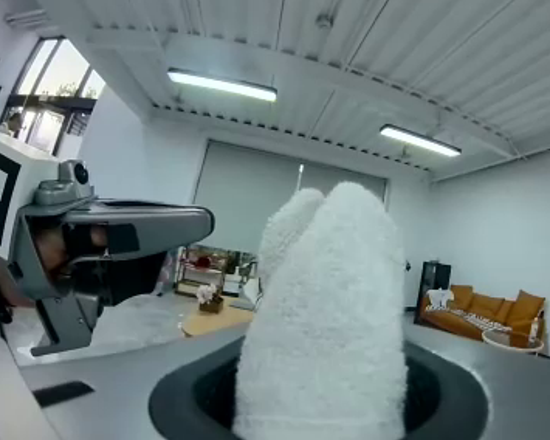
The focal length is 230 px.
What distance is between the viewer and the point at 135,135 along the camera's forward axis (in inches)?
159.09

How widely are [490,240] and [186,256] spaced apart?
510.0 cm

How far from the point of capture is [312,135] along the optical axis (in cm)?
399.8

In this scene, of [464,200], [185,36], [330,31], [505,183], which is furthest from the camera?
[464,200]

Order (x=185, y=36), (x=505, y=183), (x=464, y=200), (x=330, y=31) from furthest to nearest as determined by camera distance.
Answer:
(x=464, y=200)
(x=505, y=183)
(x=185, y=36)
(x=330, y=31)

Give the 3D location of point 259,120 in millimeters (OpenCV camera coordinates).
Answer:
(-300, -1693, 3817)

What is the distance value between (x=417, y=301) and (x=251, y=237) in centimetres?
335.2

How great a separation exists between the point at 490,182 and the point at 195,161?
5141 mm

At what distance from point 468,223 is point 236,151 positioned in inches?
176.23

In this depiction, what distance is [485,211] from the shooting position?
291.3 cm

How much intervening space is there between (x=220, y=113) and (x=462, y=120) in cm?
374.6

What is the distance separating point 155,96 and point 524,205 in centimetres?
605.4

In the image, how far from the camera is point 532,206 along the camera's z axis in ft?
6.789

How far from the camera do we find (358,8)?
52.72 inches

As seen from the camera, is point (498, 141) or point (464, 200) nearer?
point (498, 141)

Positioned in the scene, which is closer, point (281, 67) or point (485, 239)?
point (281, 67)

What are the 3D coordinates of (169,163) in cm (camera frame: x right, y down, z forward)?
(-193.1, -99.0, 411.7)

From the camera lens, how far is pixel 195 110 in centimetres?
391.0

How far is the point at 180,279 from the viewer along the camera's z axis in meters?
3.961

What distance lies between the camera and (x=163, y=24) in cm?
190.1

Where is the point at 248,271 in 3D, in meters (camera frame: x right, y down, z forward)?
(-0.462, 0.895, 4.075)

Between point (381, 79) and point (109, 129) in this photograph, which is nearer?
point (381, 79)

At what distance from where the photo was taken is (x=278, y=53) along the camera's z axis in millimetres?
2098
